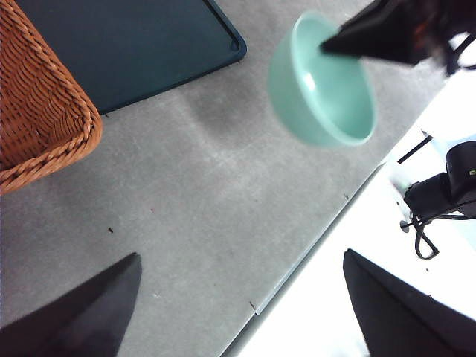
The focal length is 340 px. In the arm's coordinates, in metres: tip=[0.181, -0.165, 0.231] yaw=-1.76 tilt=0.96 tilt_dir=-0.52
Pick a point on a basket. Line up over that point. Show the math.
Basket: pixel (50, 120)
Spot straight below the gripper: (139, 329)
Gap right in the image ≈ -0.107 m
Gap up in the image ≈ 0.157 m
Image right, in the arm's axes = (cos(yaw), sin(yaw)) = (cos(-1.76), sin(-1.76)) = (-0.188, -0.982)
Image up, in the arm's axes = (-sin(yaw), cos(yaw)) = (0.982, -0.188)
Move = gap right * image right + gap up * image up = -0.107 * (-0.188, -0.982) + 0.157 * (0.982, -0.188) = (0.174, 0.076) m
Goal = tip + move = (0.181, -0.165) + (0.174, 0.076) = (0.355, -0.089) m
Length of the move = sqrt(0.174^2 + 0.076^2) = 0.190 m
Already lined up (within 0.02 m)? 0.190 >= 0.02, so no
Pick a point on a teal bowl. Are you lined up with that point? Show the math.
Teal bowl: pixel (320, 91)
Spot straight below the gripper: (139, 329)
Gap right in the image ≈ 0.142 m
Gap up in the image ≈ 0.238 m
Image right, in the arm's axes = (cos(yaw), sin(yaw)) = (cos(-1.76), sin(-1.76)) = (-0.188, -0.982)
Image up, in the arm's axes = (-sin(yaw), cos(yaw)) = (0.982, -0.188)
Move = gap right * image right + gap up * image up = 0.142 * (-0.188, -0.982) + 0.238 * (0.982, -0.188) = (0.207, -0.184) m
Goal = tip + move = (0.181, -0.165) + (0.207, -0.184) = (0.388, -0.349) m
Length of the move = sqrt(0.207^2 + (-0.184)^2) = 0.277 m
Lined up (within 0.02 m)? 0.277 >= 0.02, so no
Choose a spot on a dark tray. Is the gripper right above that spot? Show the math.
Dark tray: pixel (128, 51)
Spot straight below the gripper: (139, 329)
Gap right in the image ≈ -0.061 m
Gap up in the image ≈ 0.291 m
Image right, in the arm's axes = (cos(yaw), sin(yaw)) = (cos(-1.76), sin(-1.76)) = (-0.188, -0.982)
Image up, in the arm's axes = (-sin(yaw), cos(yaw)) = (0.982, -0.188)
Move = gap right * image right + gap up * image up = -0.061 * (-0.188, -0.982) + 0.291 * (0.982, -0.188) = (0.297, 0.005) m
Goal = tip + move = (0.181, -0.165) + (0.297, 0.005) = (0.478, -0.160) m
Length of the move = sqrt(0.297^2 + 0.005^2) = 0.297 m
Lined up (within 0.02 m)? 0.297 >= 0.02, so no
